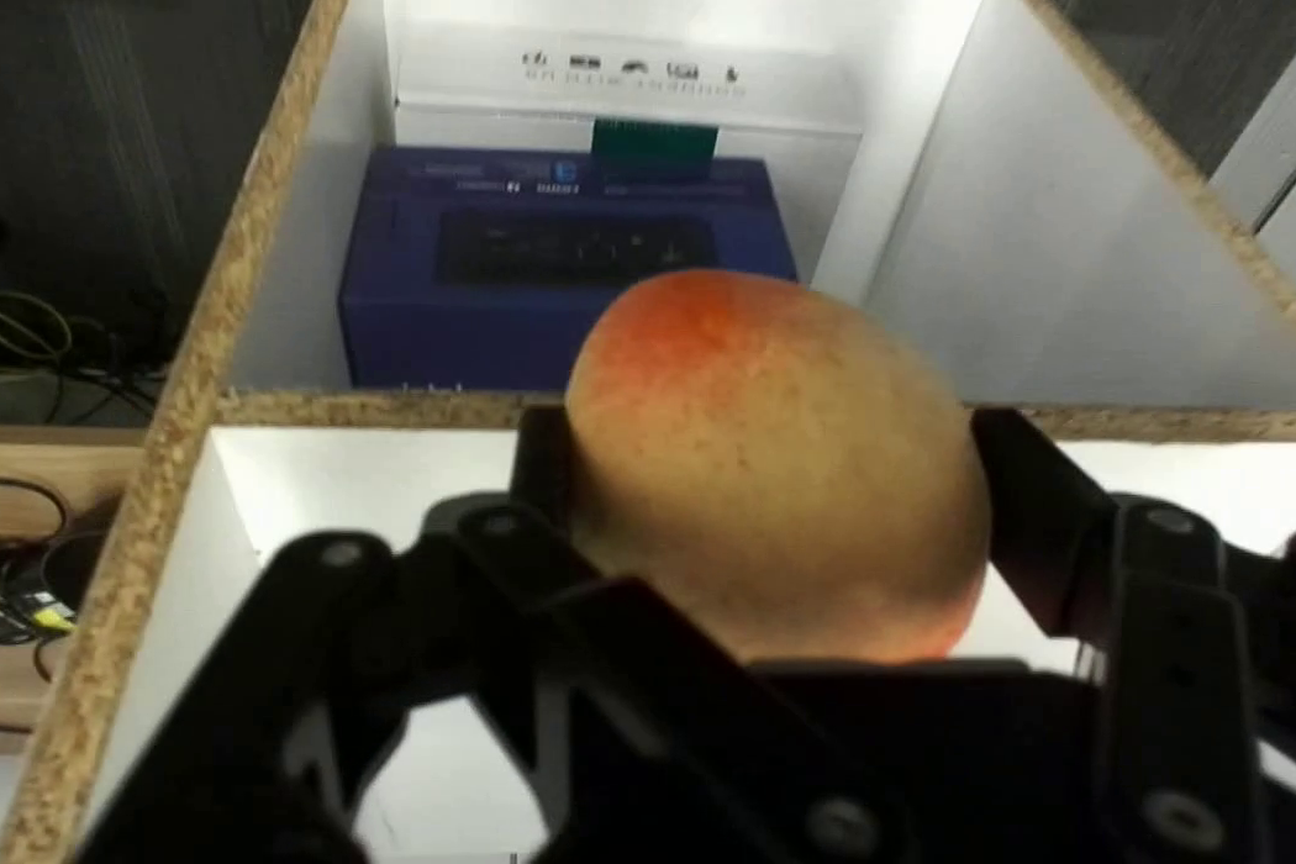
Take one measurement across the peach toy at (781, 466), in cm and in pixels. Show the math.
True size ≈ 6.4 cm
Edge pixels: (578, 464), (978, 468)
Size in pixels = √((978 − 578)² + (468 − 464)²) = 400 px
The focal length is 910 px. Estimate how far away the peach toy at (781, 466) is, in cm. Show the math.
Depth = focal length × true size ÷ size in pixels = 910 × 6.4 ÷ 400 = 14.6 cm
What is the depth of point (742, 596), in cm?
13.2
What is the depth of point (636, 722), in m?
0.08
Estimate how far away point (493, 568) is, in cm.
10.8
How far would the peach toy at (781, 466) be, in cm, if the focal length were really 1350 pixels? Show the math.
Depth = focal length × true size ÷ size in pixels = 1350 × 6.4 ÷ 400 = 21.6 cm
